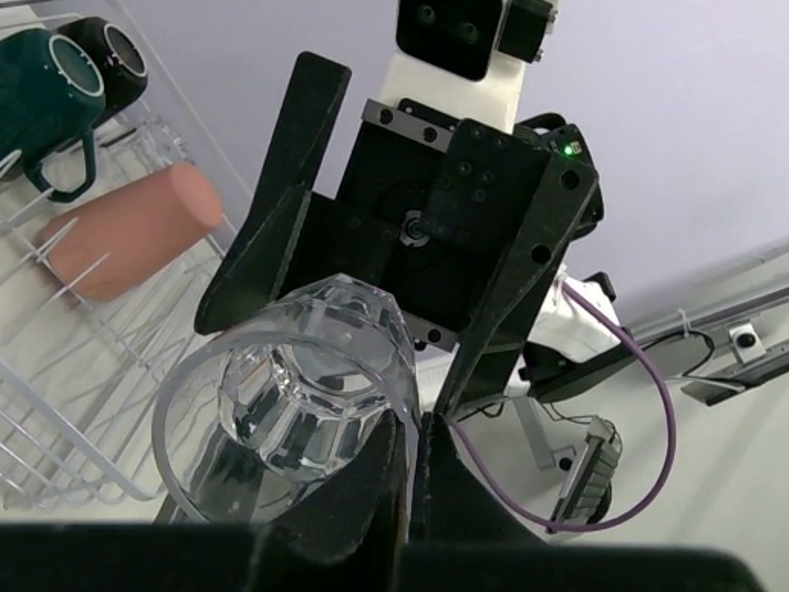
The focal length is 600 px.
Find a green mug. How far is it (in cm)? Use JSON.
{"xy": [34, 86], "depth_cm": 42.6}
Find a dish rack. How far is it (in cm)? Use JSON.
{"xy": [61, 370], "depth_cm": 50.0}
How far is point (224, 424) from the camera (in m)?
0.155
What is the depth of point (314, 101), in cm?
22.6
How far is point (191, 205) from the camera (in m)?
0.488
